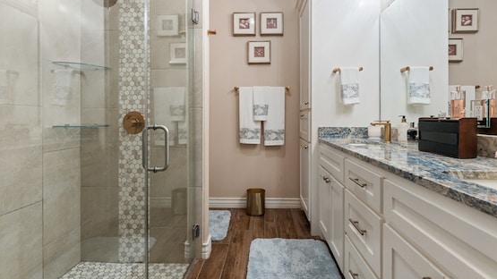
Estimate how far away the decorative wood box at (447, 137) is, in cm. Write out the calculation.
Endpoints: (418, 137), (477, 137)
Actual size ~ 26.8 cm
Size in pixels = 477 - 418 = 59 px
Focal length ~ 260 px
Distance = focal length * actual size / size in pixels = 260 * 26.8 / 59 = 118.1 cm
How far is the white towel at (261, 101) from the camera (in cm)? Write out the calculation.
Endpoints: (260, 86), (260, 121)
Actual size ~ 37.8 cm
Size in pixels = 121 - 86 = 35 px
Distance = focal length * actual size / size in pixels = 260 * 37.8 / 35 = 280.8 cm
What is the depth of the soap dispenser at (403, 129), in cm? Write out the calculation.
Endpoints: (403, 115), (402, 142)
Actual size ~ 19.8 cm
Size in pixels = sqrt((403 - 402)**2 + (142 - 115)**2) = 27 px
Distance = focal length * actual size / size in pixels = 260 * 19.8 / 27 = 190.7 cm
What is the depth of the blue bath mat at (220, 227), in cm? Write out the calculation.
Endpoints: (220, 210), (220, 241)
Actual size ~ 29.2 cm
Size in pixels = 241 - 210 = 31 px
Distance = focal length * actual size / size in pixels = 260 * 29.2 / 31 = 244.9 cm
